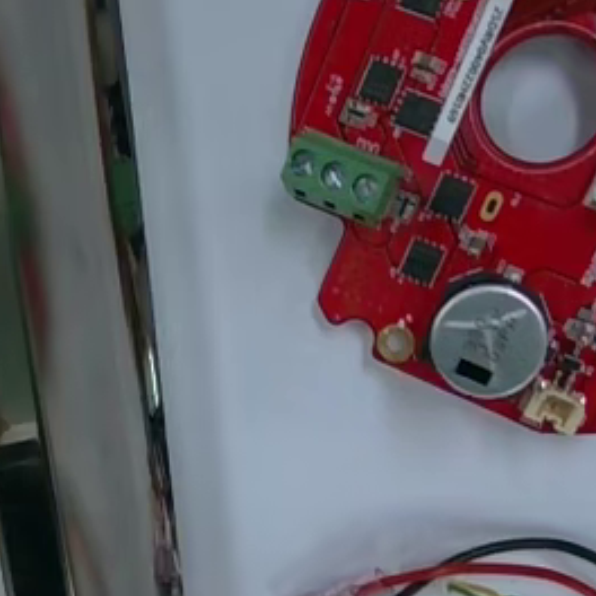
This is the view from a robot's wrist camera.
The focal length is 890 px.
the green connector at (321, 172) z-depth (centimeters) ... 12.8
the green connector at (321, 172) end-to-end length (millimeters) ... 16
